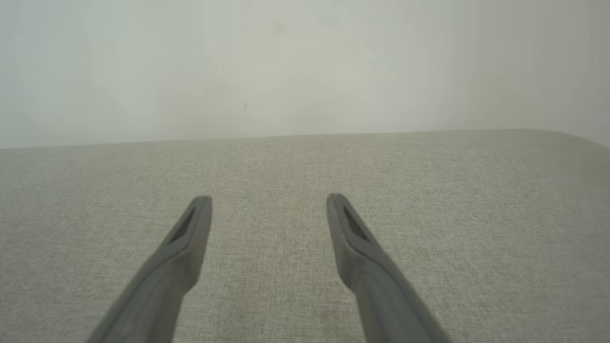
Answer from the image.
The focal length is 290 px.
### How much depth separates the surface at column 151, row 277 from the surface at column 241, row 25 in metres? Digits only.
0.393

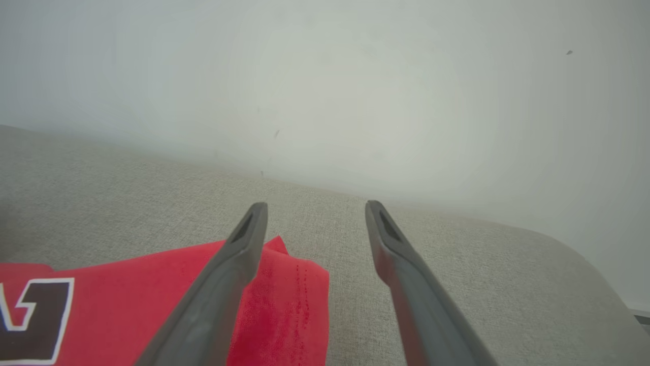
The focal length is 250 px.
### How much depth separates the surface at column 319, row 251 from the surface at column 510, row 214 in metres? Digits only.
0.228

